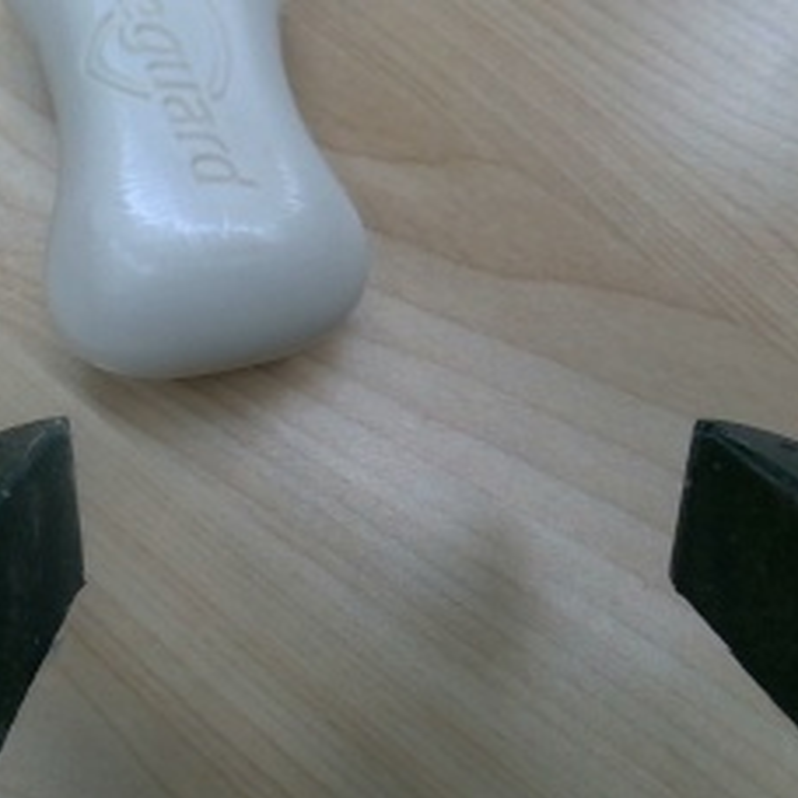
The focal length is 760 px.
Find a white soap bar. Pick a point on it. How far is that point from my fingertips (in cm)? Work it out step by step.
Where the fingertips would meet: pixel (377, 463), depth: about 11.2 cm
White soap bar: pixel (208, 260), depth: about 11.0 cm
Ahead = object depth - fingertip depth = 11.0 - 11.2 = -0.2 cm
Right of the fingertips: about -2.5 cm
Down from the fingertips: about -2.9 cm
Distance = sqrt(ahead^2 + right^2 + down^2) = sqrt((-0.2)^2 + (-2.5)^2 + (-2.9)^2) = 3.8 cm
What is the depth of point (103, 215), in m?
0.11
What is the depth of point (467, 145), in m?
0.15
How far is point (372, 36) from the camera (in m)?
0.16
